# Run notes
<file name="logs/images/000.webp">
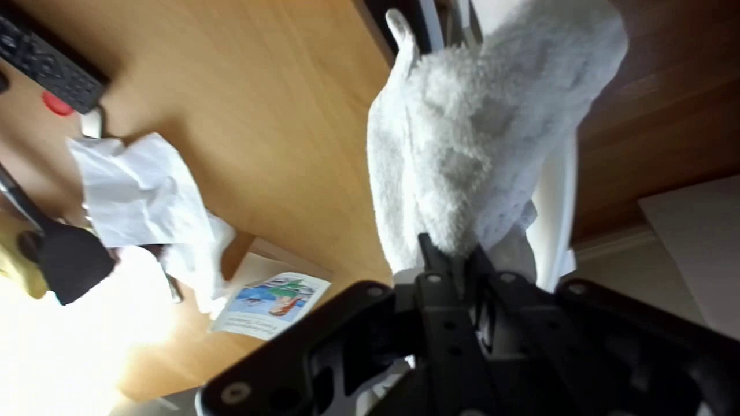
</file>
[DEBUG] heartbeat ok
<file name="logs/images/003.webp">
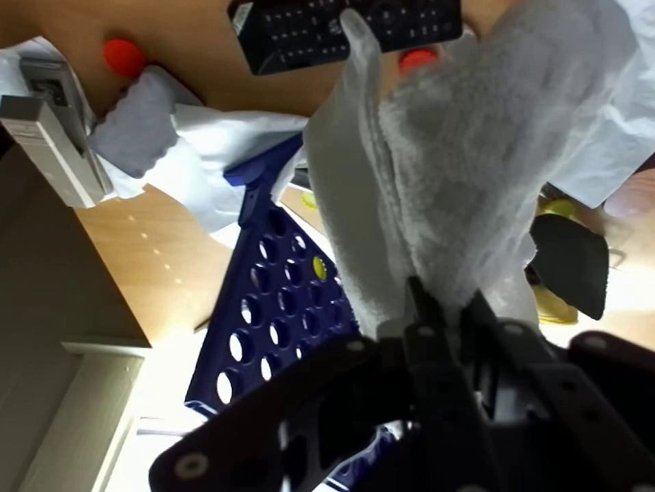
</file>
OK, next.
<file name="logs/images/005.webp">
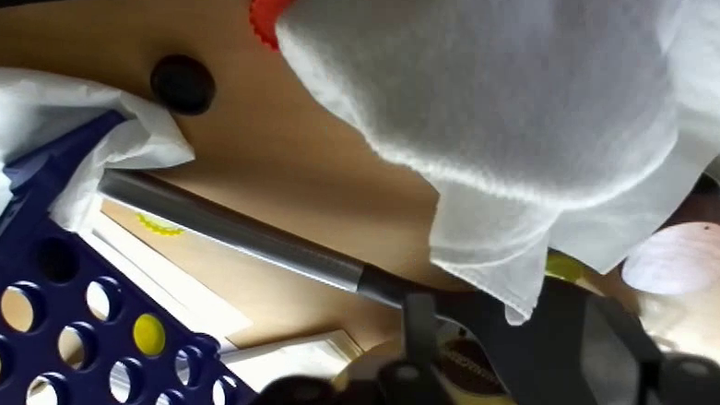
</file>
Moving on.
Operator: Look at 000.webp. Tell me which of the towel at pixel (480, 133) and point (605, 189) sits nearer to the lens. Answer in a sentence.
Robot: Of the towel at pixel (480, 133) and point (605, 189), the lower depth value goes to the towel at pixel (480, 133).
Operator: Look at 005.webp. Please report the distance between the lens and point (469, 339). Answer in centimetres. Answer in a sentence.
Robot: The estimated depth of point (469, 339) from the camera is 37.7 centimetres.
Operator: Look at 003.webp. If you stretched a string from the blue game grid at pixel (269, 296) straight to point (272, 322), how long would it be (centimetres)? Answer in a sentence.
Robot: A string stretched from the blue game grid at pixel (269, 296) to point (272, 322) would measure 2.1 centimetres.
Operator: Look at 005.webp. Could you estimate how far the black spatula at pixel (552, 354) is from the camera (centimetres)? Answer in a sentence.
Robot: The estimated depth of the black spatula at pixel (552, 354) from the camera is 37.3 centimetres.
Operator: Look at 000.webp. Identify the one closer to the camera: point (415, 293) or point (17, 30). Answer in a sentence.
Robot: Of point (415, 293) and point (17, 30), the lower depth value goes to point (415, 293).
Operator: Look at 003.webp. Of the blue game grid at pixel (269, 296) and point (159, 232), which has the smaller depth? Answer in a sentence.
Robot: Of the blue game grid at pixel (269, 296) and point (159, 232), nearest the camera position is the blue game grid at pixel (269, 296).
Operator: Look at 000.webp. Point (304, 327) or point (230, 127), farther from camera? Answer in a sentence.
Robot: Of point (304, 327) and point (230, 127), the one sitting further away is point (230, 127).
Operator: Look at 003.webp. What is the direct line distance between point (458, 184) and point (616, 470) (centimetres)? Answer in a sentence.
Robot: distance from point (458, 184) to point (616, 470) is roughly 8.8 centimetres
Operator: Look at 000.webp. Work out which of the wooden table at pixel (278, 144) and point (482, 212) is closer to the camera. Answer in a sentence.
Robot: The wooden table at pixel (278, 144) and point (482, 212) differ in depth, and the closer of them is point (482, 212).
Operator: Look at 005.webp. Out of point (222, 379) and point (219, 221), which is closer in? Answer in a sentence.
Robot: Between point (222, 379) and point (219, 221), the one that comes first in depth is point (219, 221).
